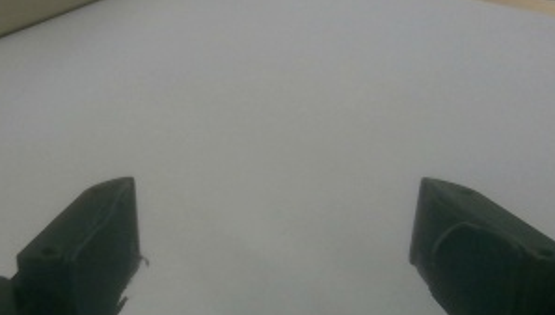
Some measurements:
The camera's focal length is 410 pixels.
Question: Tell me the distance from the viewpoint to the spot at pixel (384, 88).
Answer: 0.291 m

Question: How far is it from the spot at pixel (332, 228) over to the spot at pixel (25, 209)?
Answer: 0.163 m

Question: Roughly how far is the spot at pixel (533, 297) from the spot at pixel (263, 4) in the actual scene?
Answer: 0.382 m

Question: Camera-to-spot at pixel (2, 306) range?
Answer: 0.056 m

